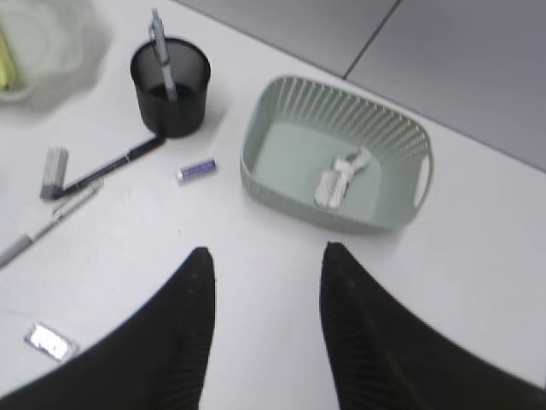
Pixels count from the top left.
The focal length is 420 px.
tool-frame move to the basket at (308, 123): right by 5.8cm, then down by 7.6cm, then forward by 43.8cm
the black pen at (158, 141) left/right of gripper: left
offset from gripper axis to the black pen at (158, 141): left by 13.0cm, then down by 8.6cm
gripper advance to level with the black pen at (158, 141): 39.4cm
